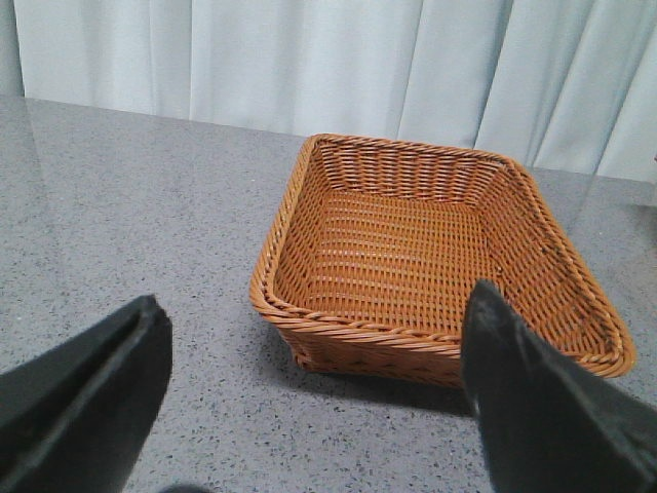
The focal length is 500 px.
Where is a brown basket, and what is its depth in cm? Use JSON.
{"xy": [388, 228], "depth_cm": 52.2}
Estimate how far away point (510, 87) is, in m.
0.702
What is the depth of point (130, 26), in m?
0.709
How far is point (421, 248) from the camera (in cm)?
49.6
